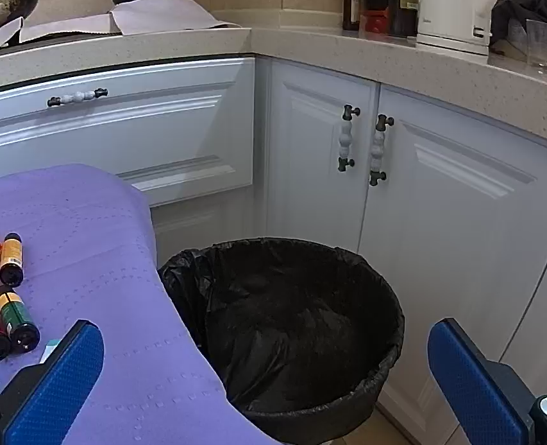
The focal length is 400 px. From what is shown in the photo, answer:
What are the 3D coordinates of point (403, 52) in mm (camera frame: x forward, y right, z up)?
(482, 178, 229)

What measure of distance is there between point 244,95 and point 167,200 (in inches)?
11.30

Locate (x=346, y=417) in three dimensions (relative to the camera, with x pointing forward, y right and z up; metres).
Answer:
(0.316, 0.065, -0.172)

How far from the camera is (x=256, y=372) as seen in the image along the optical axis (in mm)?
490

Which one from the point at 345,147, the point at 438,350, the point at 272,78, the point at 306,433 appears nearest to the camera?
the point at 438,350

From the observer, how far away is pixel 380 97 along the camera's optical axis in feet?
1.905

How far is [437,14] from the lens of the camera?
2.016ft

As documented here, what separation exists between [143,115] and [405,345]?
66.8 centimetres

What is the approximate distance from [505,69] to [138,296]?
0.453 metres

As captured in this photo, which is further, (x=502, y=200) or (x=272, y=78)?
(x=272, y=78)

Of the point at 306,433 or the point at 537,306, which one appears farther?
the point at 537,306

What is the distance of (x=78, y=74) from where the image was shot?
665 millimetres

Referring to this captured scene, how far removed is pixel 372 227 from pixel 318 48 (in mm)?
328

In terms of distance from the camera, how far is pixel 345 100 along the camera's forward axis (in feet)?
2.135

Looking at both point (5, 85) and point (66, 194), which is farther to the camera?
point (5, 85)

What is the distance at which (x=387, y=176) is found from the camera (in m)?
0.614

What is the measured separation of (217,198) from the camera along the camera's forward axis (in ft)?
3.216

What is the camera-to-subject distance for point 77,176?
49.5cm

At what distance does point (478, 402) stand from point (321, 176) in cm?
70.5

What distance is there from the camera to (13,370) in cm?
21.3

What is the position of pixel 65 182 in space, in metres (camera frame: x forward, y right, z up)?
(0.473, -0.276, 0.053)

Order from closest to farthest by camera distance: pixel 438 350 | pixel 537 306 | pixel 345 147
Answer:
1. pixel 438 350
2. pixel 537 306
3. pixel 345 147

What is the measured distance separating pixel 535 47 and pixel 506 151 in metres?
0.384
